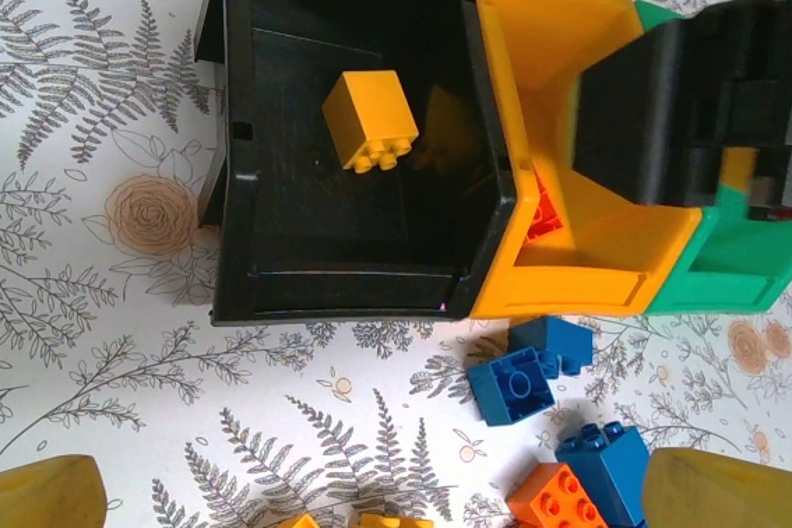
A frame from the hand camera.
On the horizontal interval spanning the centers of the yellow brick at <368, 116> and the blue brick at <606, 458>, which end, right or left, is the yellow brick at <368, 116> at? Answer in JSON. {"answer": "left"}
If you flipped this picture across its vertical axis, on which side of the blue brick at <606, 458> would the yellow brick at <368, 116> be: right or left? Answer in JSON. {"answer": "right"}
